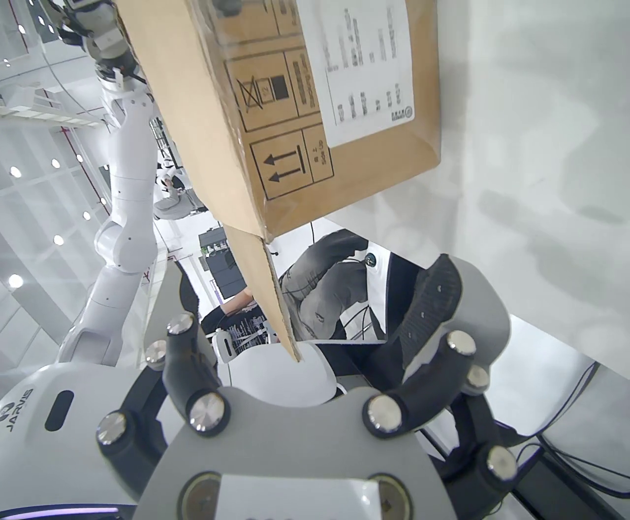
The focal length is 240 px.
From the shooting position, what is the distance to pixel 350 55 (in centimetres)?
12.9

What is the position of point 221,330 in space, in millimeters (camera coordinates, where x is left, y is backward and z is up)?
(388, -1034, -354)

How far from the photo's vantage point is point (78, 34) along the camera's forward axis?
27.5 centimetres

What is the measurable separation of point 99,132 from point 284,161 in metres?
7.905

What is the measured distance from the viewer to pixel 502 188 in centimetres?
15.5

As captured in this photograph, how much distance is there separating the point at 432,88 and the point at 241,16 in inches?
5.35

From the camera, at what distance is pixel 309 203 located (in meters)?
0.149

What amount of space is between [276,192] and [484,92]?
148 millimetres

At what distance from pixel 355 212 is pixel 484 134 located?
0.194 meters

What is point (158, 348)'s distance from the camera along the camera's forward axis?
0.255 feet

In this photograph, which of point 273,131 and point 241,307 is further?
point 241,307

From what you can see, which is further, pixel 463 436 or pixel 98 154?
pixel 98 154

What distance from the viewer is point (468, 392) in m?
0.069

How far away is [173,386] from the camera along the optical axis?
63 mm

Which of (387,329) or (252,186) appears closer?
(252,186)

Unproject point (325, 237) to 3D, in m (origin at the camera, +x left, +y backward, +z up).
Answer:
(-0.068, -1.026, 0.059)

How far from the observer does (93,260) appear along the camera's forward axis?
4948 millimetres

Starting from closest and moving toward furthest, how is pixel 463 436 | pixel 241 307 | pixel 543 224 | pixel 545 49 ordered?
pixel 463 436 → pixel 545 49 → pixel 543 224 → pixel 241 307

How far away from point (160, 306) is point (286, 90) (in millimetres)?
120

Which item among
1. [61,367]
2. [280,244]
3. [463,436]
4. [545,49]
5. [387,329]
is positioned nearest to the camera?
[463,436]

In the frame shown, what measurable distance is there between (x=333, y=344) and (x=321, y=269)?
1.521 feet

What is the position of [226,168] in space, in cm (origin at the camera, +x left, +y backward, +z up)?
(4.8, -13.6, 4.8)

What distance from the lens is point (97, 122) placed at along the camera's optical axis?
17.556 feet
